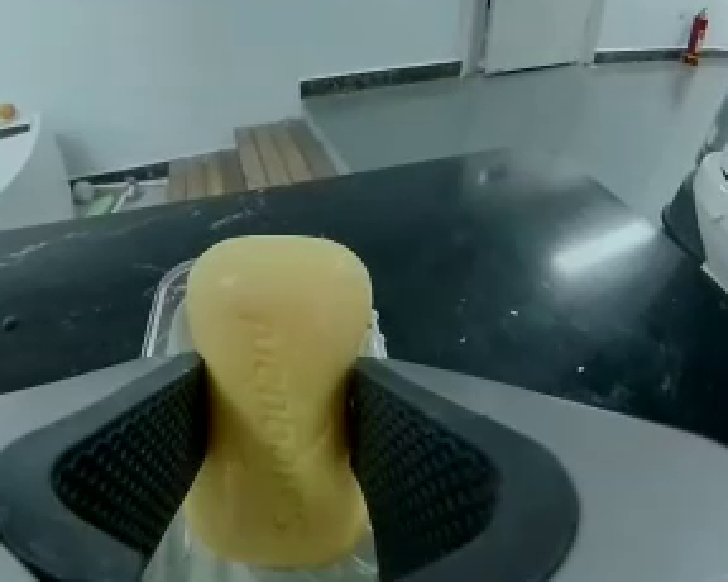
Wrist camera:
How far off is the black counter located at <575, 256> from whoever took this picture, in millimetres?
219

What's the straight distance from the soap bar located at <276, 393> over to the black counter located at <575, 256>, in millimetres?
193

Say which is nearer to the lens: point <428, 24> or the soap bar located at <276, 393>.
soap bar located at <276, 393>

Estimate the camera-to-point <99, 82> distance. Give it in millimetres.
1200

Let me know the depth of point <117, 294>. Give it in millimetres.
176

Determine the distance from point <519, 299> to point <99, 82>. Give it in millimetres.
1778

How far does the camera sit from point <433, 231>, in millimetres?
224

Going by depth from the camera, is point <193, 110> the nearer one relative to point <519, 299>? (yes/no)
No.

